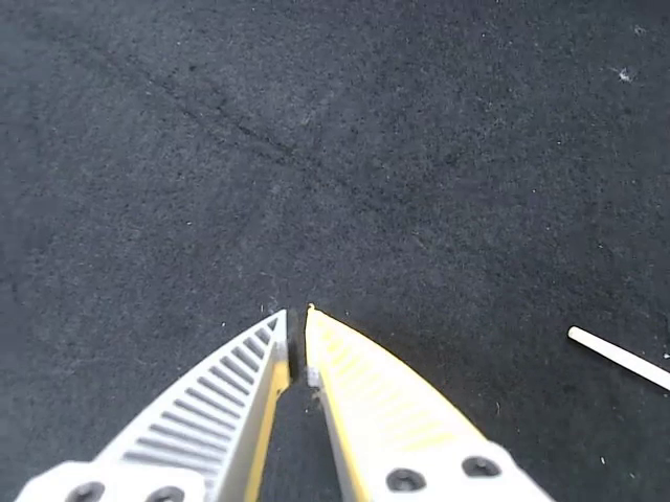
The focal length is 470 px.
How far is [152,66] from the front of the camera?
19.2cm

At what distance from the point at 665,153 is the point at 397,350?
15.1cm

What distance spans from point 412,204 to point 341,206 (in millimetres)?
29

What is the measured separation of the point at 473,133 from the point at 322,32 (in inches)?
3.05

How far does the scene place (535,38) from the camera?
0.217 m

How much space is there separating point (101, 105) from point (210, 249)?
7.2 cm

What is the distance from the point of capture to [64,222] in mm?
173

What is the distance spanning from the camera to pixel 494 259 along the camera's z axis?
18.8 cm

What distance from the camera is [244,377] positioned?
0.342 ft

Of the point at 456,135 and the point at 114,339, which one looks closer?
the point at 114,339

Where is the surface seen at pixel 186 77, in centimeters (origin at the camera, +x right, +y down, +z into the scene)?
(-5.5, -6.8, 19.3)

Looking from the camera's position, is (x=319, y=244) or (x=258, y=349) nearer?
(x=258, y=349)

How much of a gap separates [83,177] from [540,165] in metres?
0.182

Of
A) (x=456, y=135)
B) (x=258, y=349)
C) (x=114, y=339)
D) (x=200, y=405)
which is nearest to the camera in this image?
(x=200, y=405)

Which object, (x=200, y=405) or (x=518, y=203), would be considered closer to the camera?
(x=200, y=405)

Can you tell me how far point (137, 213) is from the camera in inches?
6.95

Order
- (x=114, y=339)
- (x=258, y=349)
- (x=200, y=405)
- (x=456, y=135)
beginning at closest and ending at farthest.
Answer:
(x=200, y=405) < (x=258, y=349) < (x=114, y=339) < (x=456, y=135)

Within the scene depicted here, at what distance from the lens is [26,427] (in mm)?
154

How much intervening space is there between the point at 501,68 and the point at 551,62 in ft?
0.079

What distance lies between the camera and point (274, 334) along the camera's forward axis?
0.121m

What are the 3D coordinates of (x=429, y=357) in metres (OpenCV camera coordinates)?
(0.039, 0.041, 0.175)

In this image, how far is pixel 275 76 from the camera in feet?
0.647

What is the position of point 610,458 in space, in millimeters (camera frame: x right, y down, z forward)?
(105, 78, 173)
